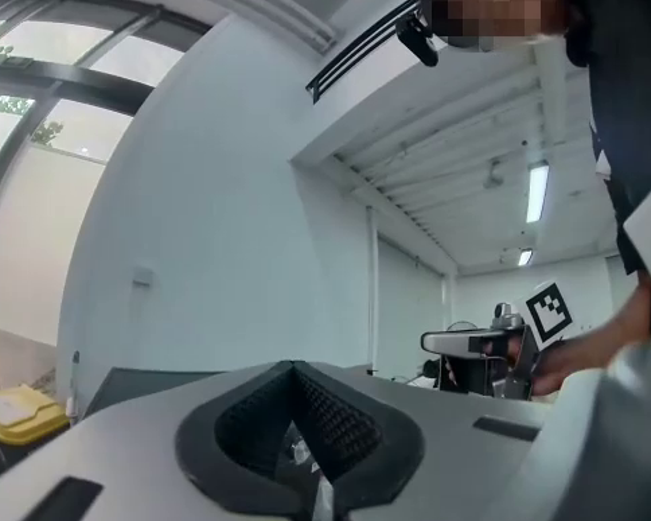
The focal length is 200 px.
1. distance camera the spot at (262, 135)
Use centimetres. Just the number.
149.7
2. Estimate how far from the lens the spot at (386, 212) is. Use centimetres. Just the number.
263.8
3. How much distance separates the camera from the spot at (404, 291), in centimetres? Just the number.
327.7
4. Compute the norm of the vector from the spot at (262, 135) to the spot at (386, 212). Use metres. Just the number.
1.789
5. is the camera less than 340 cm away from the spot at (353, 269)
yes
